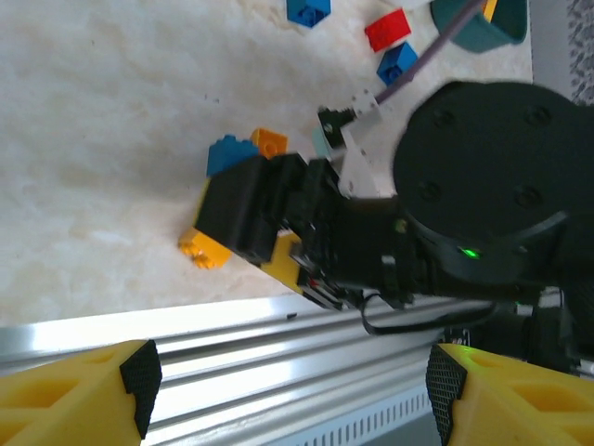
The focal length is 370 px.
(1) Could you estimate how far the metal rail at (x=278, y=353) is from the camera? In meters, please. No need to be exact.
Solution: About 0.35 m
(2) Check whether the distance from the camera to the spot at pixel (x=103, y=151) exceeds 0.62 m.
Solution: Nope
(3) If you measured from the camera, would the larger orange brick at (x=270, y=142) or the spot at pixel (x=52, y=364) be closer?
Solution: The spot at pixel (x=52, y=364)
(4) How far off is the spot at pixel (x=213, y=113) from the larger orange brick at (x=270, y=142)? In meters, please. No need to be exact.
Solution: About 0.05 m
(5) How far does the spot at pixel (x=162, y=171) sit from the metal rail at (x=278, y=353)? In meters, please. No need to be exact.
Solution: About 0.20 m
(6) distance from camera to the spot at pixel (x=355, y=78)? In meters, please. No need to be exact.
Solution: About 0.42 m
